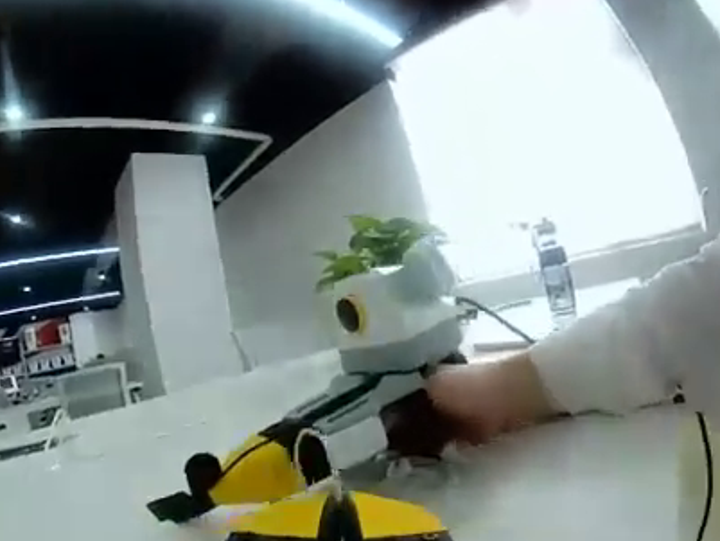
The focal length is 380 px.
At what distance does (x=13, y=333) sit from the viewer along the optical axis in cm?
330.5

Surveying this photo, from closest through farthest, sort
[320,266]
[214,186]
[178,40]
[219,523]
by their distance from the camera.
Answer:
1. [219,523]
2. [178,40]
3. [320,266]
4. [214,186]

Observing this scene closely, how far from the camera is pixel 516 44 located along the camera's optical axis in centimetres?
187.0

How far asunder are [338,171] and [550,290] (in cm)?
229.7

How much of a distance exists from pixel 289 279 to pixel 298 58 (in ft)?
5.951

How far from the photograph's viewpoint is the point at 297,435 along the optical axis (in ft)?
0.628

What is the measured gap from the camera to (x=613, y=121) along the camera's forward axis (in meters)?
1.600

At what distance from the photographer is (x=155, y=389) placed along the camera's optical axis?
2.347 m

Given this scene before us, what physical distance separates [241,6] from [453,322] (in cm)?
238.7

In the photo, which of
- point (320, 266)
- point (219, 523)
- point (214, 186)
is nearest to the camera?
point (219, 523)

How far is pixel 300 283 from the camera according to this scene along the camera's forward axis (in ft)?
10.294

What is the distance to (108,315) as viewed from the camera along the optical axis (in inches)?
163.14

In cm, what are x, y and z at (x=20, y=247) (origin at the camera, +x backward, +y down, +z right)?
(-318.0, -44.0, -398.3)

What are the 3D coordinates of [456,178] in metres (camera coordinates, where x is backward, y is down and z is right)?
(-2.285, -0.578, 0.606)

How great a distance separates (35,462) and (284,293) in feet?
9.661

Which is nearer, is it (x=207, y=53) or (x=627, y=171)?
(x=627, y=171)

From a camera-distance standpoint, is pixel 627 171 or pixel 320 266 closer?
pixel 627 171

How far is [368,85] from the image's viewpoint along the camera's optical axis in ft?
8.713

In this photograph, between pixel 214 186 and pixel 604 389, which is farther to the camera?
pixel 214 186

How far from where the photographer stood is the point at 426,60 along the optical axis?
7.542 feet

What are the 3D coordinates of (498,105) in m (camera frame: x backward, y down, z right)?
(-2.033, -1.005, 0.834)

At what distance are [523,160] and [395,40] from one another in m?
1.076

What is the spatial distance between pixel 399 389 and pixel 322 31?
8.567 feet
